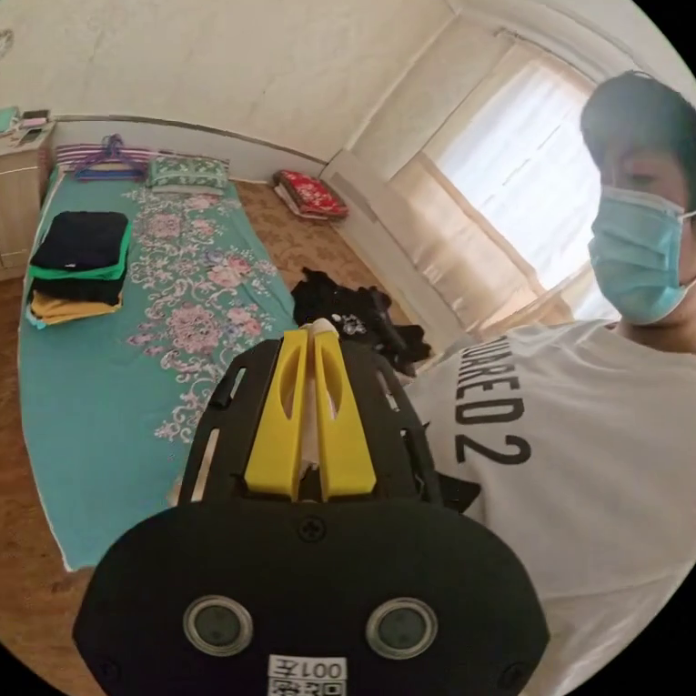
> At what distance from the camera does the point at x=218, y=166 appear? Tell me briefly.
1.41 metres, roughly.
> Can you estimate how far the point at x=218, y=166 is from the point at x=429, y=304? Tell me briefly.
Close to 1.98 metres.
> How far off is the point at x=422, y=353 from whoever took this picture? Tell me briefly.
Roughly 1.82 metres.
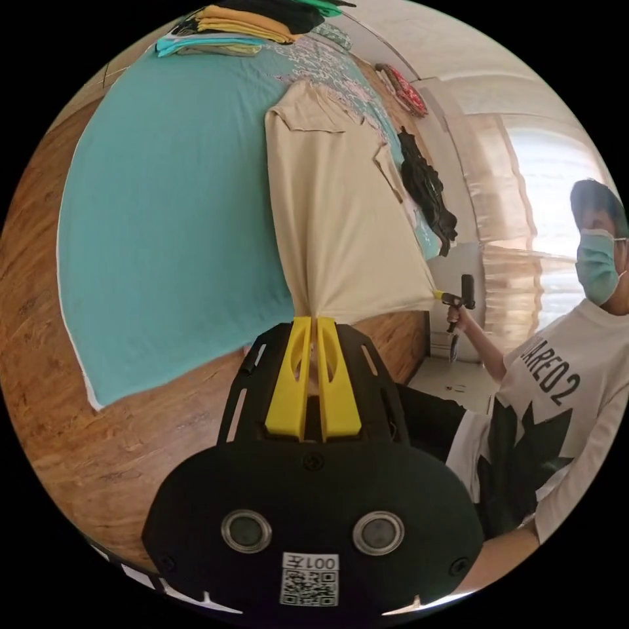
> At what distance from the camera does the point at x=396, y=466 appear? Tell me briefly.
0.04 metres, roughly.
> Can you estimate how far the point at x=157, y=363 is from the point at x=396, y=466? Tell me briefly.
Close to 0.28 metres.
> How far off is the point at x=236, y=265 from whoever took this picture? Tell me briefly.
Roughly 0.25 metres.
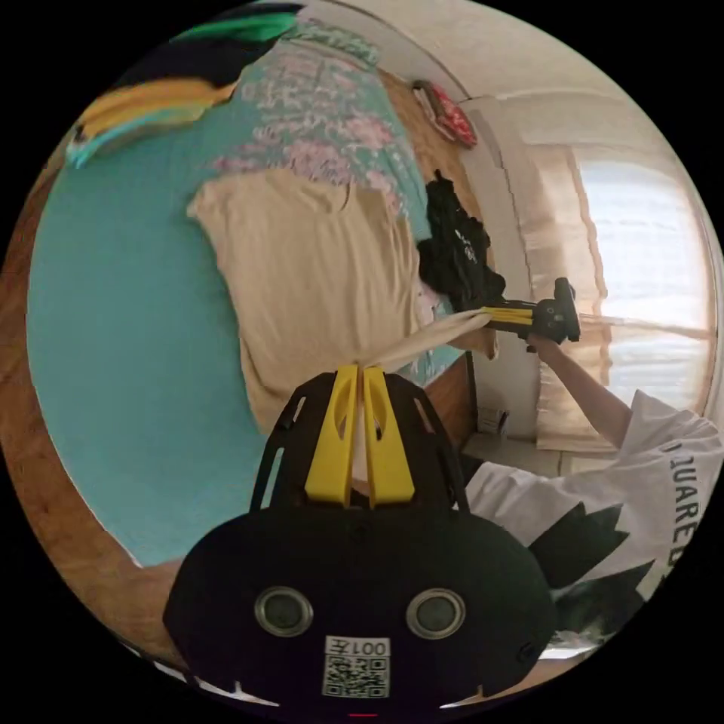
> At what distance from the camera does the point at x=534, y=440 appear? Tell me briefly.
2.18 metres, roughly.
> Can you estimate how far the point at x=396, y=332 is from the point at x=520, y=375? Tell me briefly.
Close to 2.16 metres.
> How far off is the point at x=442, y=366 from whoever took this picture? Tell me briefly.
Roughly 0.79 metres.
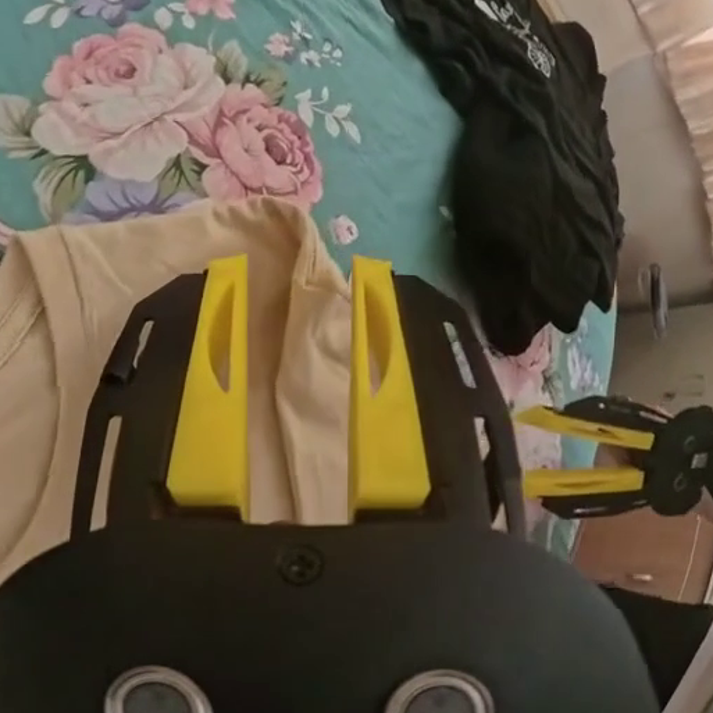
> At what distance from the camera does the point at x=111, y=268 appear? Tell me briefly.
0.16 metres, roughly.
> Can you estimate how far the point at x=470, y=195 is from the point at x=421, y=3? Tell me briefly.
Close to 0.26 metres.
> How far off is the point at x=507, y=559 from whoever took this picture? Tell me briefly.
Roughly 0.06 metres.
